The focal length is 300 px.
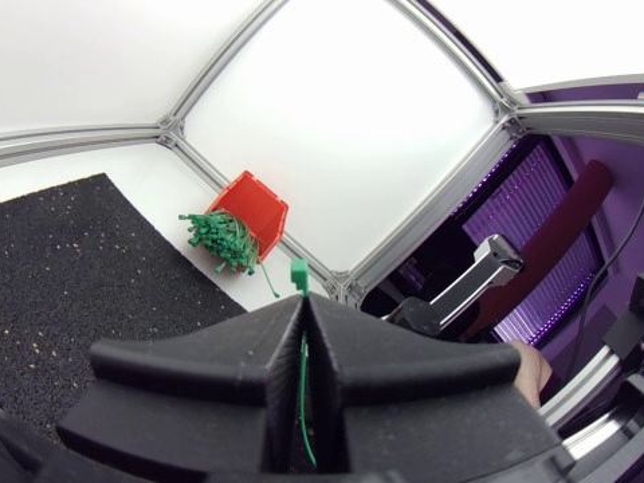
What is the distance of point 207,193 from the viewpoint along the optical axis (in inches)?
29.93

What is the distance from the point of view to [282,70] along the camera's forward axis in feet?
2.389

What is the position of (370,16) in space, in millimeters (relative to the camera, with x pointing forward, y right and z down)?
(662, 146, -611)

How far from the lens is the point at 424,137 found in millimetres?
776

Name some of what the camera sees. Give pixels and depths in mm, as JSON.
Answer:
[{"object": "red box", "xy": [252, 208], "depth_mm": 740}]

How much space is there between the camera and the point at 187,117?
2.552 ft

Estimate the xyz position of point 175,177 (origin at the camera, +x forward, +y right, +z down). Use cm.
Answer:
(68.4, -36.6, -15.6)

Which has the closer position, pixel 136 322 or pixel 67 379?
pixel 67 379

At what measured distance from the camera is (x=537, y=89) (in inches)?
21.53

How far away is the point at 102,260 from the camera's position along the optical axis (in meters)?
0.337

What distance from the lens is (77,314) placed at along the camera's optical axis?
0.834 feet

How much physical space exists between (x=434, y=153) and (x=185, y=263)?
0.691m

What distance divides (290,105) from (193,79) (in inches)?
11.43

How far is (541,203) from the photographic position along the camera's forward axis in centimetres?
239.3

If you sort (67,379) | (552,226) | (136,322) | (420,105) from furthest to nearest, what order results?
(552,226) → (420,105) → (136,322) → (67,379)

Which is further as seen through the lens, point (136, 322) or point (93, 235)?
point (93, 235)

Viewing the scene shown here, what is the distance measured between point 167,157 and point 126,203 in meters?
0.316

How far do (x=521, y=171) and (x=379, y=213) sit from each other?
2293 millimetres
